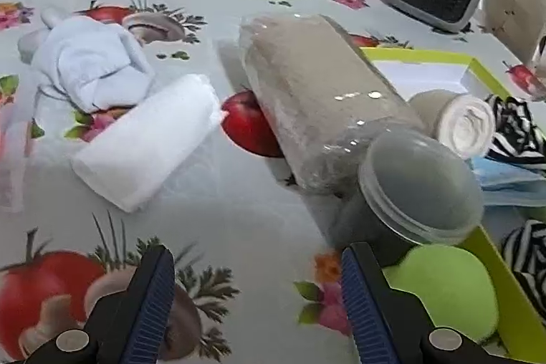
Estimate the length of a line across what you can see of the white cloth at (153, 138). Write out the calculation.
Actual size: about 4.4 cm
Edges: (129, 111), (177, 166)
Apparent size = sqrt((177 - 129)^2 + (166 - 111)^2) = 73 px
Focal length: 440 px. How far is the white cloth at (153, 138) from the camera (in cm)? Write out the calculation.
Depth = focal length * actual size / apparent size = 440 * 4.4 / 73 = 26.5 cm
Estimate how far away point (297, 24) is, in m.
0.29
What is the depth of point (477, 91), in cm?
39.9
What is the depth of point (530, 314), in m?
0.20
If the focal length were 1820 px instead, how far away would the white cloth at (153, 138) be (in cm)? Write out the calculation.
Depth = focal length * actual size / apparent size = 1820 * 4.4 / 73 = 109.7 cm
